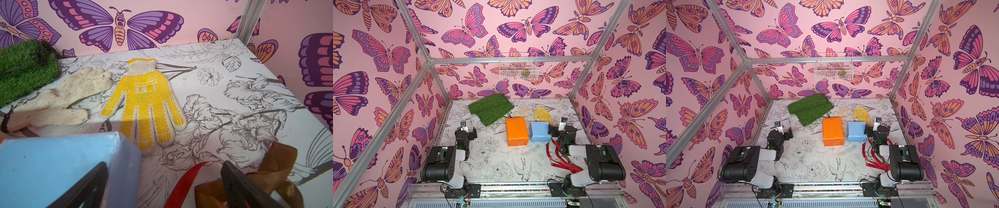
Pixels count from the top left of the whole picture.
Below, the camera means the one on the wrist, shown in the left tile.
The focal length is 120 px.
Work out how much the end effector should move sideways and vertically to point at the red ribbon at 183,183.
[1] right by 25 millimetres; up by 64 millimetres
[2] left by 25 millimetres; down by 64 millimetres
[3] left by 25 millimetres; up by 64 millimetres
[4] right by 25 millimetres; down by 64 millimetres
4

how far ahead along the gripper direction is the red ribbon at 183,183
26 millimetres

In this picture, the white glove at 59,100 is left of the gripper or right?
[1] left
[2] right
1

Quick check: the yellow dotted glove at 145,104 or the blue box at 54,162, which is closer to the claw?
[1] the yellow dotted glove
[2] the blue box
2

Where is the crumpled brown ribbon at 281,162 left-right relative to the gripper fingers, and how far?
[1] left by 142 millimetres
[2] right by 142 millimetres
2

